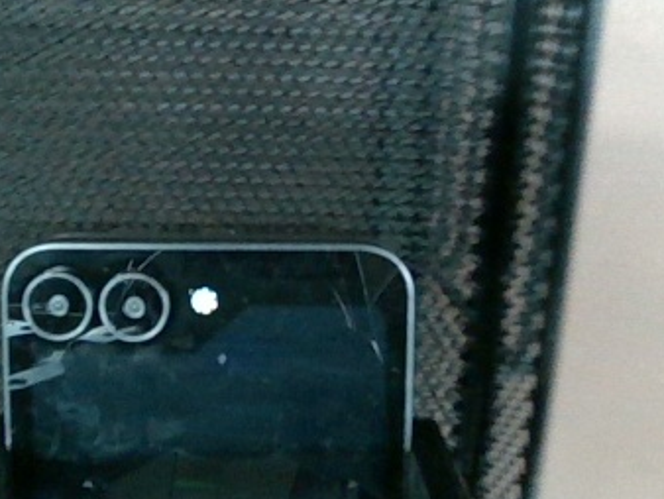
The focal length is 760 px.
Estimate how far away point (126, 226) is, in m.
0.276
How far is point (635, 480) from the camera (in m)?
0.317
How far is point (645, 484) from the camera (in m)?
0.317
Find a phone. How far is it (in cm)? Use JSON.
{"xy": [211, 395], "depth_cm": 13.7}
